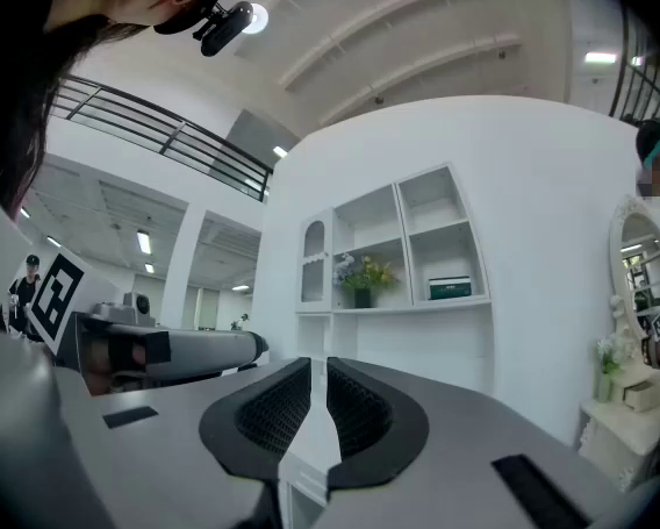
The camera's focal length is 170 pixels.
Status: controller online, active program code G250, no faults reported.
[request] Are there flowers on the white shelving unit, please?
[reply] Yes, there are.
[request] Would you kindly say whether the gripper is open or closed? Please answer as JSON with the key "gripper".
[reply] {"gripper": "open"}
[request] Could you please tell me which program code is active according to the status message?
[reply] G250
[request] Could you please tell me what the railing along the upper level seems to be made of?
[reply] Dark metal
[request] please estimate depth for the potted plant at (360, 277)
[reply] 0.92 m
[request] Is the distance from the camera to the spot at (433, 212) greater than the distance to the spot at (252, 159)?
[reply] no
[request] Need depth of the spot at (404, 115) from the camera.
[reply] 1.24 m
